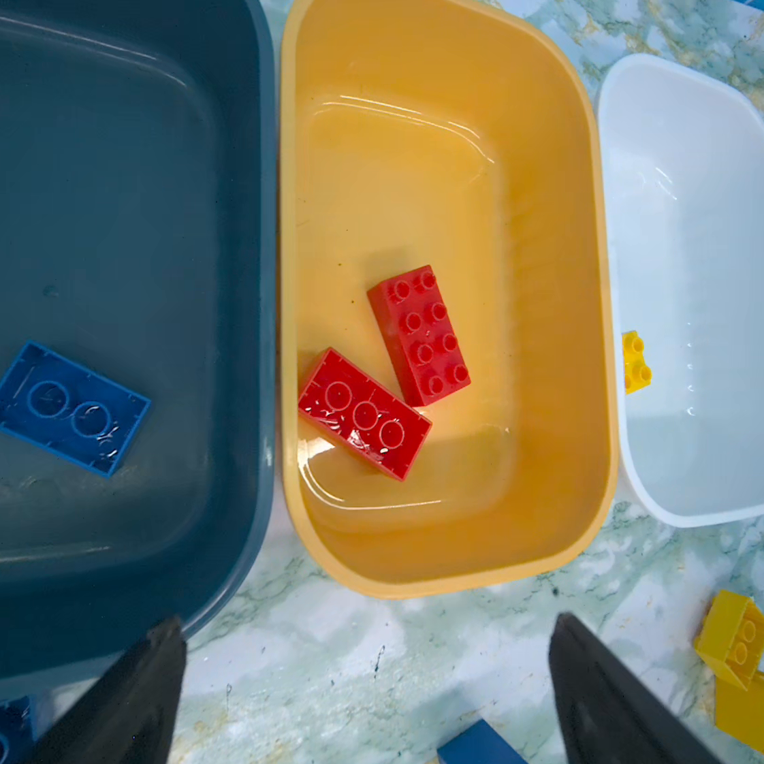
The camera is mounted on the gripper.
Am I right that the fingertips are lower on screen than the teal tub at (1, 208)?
yes

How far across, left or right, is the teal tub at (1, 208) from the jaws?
left: 14.6 cm

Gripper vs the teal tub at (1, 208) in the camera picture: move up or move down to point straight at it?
up

